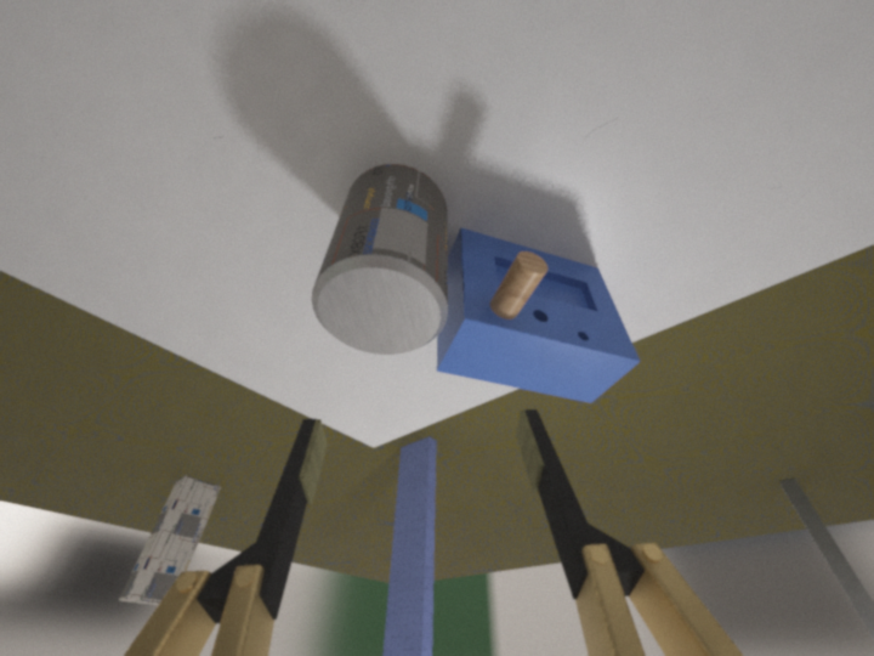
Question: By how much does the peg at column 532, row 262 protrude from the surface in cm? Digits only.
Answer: 3.8

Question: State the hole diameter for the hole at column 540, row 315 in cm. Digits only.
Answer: 1.1

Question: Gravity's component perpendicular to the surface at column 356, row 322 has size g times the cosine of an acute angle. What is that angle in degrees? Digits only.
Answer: 0

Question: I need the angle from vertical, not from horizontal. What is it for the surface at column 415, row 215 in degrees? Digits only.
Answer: 0

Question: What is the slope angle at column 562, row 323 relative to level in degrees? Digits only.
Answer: 90

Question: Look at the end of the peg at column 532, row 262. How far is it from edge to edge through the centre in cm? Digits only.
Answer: 1.9

